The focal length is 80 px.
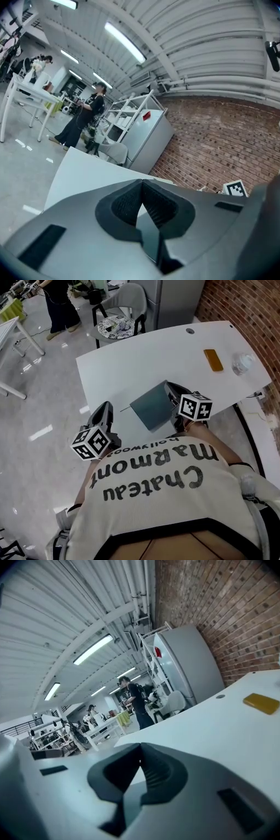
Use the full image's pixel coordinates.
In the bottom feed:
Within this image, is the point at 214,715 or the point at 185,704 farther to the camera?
the point at 185,704

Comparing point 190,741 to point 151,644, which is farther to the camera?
point 151,644

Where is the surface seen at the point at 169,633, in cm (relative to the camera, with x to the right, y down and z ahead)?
(34.1, -79.2, 79.3)

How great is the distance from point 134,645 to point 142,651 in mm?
484

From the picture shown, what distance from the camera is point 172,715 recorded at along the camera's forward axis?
2.34 meters

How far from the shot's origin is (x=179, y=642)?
79.5cm

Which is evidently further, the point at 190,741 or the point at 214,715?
the point at 214,715

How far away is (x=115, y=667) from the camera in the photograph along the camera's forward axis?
12.501ft

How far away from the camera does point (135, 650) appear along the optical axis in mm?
2946

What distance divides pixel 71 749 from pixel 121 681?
360.6 cm

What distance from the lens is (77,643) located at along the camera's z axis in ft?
4.78

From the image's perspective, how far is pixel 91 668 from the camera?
3115 mm

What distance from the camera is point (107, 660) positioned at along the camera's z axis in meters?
3.22

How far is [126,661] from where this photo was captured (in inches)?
148.93

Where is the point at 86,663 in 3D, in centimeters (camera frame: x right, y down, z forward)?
(-199.2, -134.7, 265.7)

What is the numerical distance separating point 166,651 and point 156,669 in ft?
4.17

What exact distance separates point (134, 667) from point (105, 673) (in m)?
1.46

